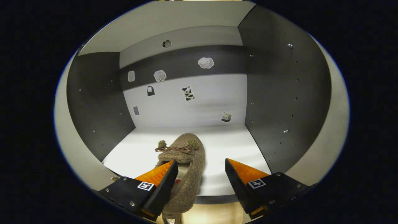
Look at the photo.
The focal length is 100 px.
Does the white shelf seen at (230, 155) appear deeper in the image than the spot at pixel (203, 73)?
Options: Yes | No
No
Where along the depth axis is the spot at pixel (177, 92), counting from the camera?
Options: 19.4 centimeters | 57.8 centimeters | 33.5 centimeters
33.5 centimeters
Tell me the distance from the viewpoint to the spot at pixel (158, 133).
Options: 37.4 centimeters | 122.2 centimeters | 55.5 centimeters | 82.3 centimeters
37.4 centimeters
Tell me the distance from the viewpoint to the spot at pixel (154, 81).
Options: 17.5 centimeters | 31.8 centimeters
31.8 centimeters
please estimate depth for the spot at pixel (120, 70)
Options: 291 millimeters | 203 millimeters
291 millimeters
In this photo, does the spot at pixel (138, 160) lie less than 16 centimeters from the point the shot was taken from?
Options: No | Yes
No
